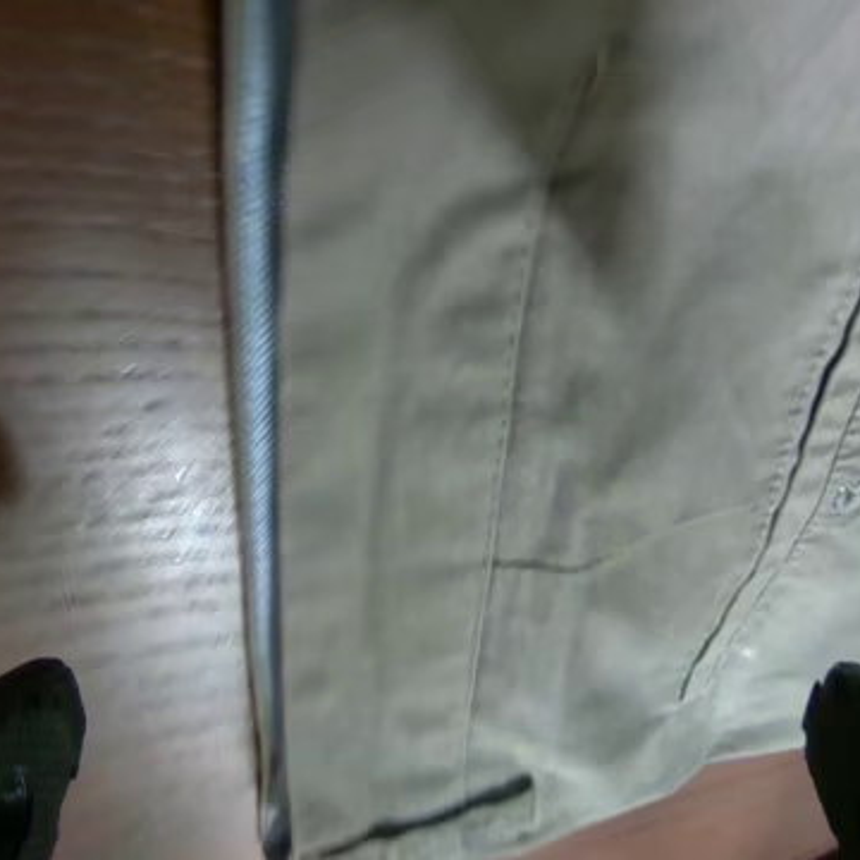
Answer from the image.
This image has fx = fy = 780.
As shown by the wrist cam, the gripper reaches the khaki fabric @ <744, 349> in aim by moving up.
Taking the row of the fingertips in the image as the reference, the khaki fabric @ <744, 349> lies above it.
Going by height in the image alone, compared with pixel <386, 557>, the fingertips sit lower.
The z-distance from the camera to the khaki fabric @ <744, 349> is 0.141m.
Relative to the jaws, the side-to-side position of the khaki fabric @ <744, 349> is 0.055m to the right.
